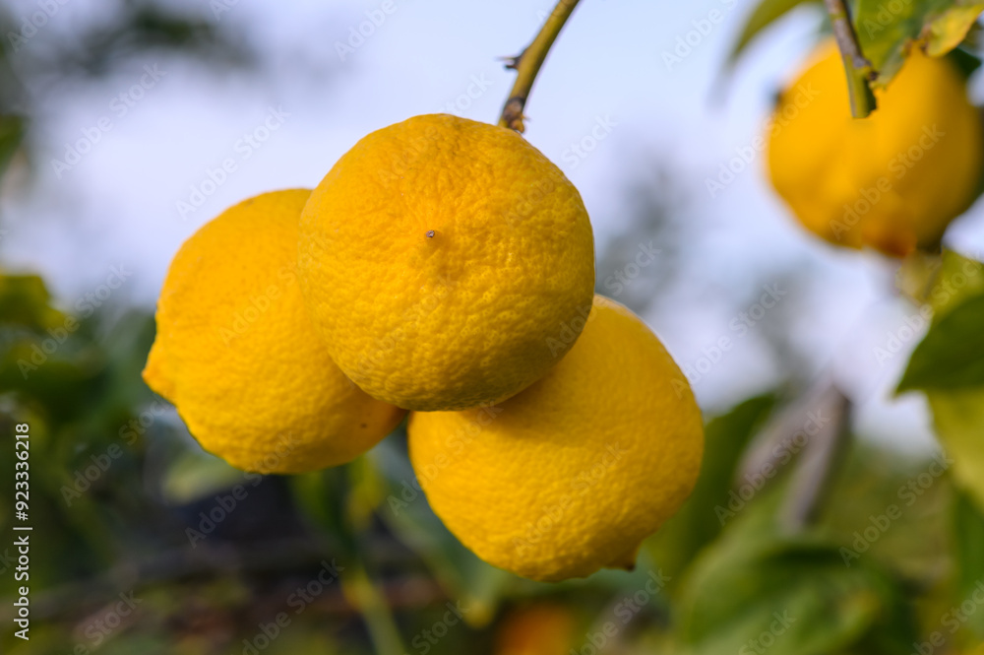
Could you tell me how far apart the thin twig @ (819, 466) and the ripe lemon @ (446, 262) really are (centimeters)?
22.6 centimeters
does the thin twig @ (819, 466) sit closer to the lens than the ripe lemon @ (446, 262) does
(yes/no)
No
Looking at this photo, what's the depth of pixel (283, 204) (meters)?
0.294 meters
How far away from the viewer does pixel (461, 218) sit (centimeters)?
26.3 centimeters
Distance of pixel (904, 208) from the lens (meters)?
0.391 meters
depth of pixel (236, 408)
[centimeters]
29.0 centimeters
